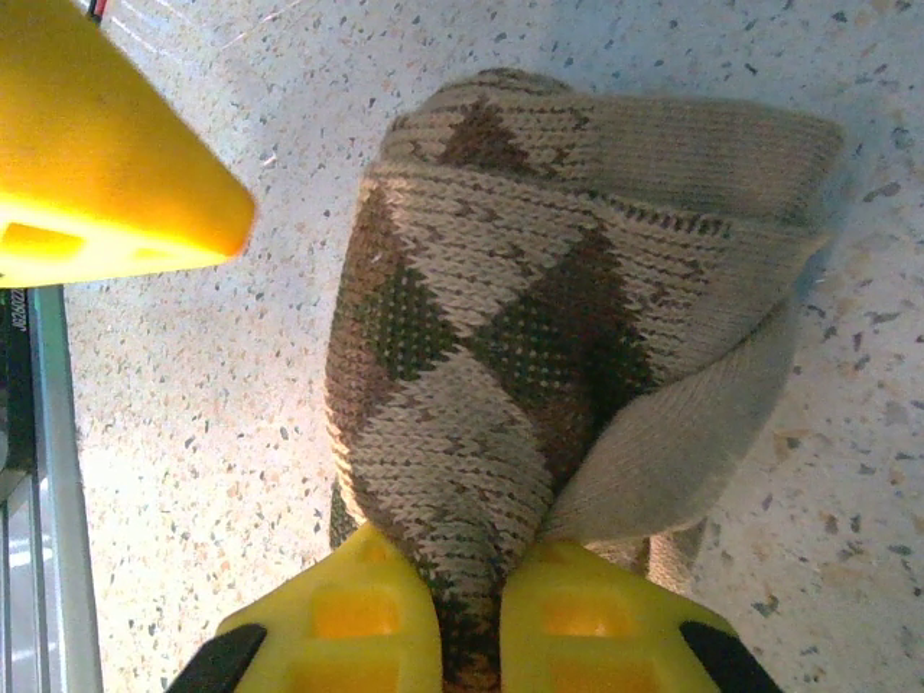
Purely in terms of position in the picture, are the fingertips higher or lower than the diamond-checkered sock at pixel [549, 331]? lower
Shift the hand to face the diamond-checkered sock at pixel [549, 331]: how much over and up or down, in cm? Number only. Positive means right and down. 1.0, -4.0
